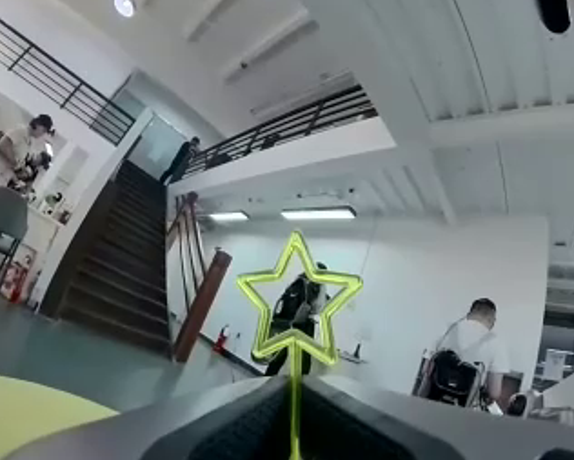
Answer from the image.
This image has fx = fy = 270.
Is the spot at pixel <326, 182> nearer to the camera than the spot at pixel <284, 115>, or the other way round? Reply in plain English.

The nearer one is the spot at pixel <326, 182>.

What's the range from the camera to the spot at pixel <169, 190> in m? No need to be exact. Reply in plain English.

Looks like 5.8m.

From the camera's viewpoint, is the spot at pixel <322, 188> closer in than the spot at pixel <231, 99>? Reply YES or NO.

YES

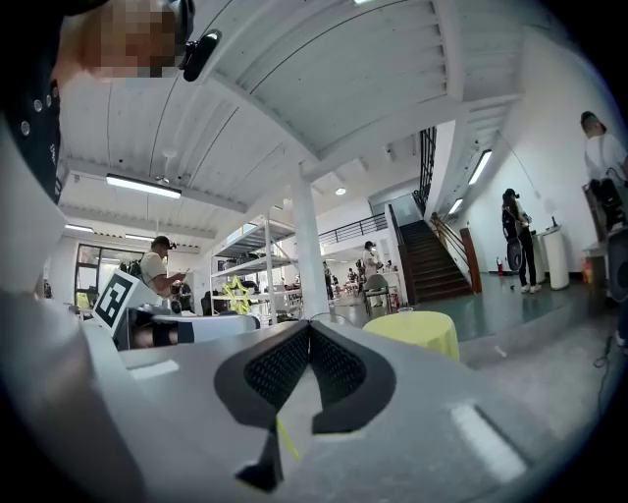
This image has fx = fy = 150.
Is the spot at pixel <402, 141> nearer to the camera than the spot at pixel <271, 183>, or the other way round? Reply in plain English.

The nearer one is the spot at pixel <271, 183>.

What's the range from the camera to the spot at pixel <355, 310> in m? No need to be exact. Reply in plain English.

Looks like 3.2m.

From the camera's viewpoint, is the spot at pixel <341, 153> closer in than the spot at pixel <426, 214>? Reply YES or NO.

YES

